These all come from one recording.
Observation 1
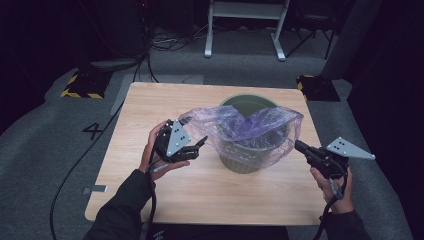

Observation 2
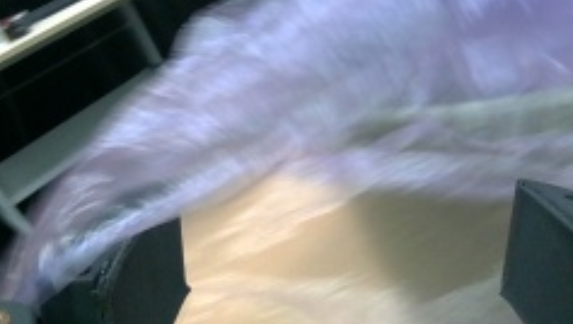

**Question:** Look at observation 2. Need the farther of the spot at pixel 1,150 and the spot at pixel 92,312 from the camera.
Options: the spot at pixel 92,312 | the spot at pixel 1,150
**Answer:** the spot at pixel 1,150

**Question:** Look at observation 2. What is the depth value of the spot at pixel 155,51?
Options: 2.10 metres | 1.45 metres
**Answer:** 2.10 metres

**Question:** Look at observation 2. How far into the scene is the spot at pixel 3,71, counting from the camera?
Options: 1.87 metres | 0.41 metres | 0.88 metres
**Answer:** 1.87 metres

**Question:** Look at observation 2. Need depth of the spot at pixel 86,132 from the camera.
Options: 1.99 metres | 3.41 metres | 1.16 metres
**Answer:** 1.99 metres

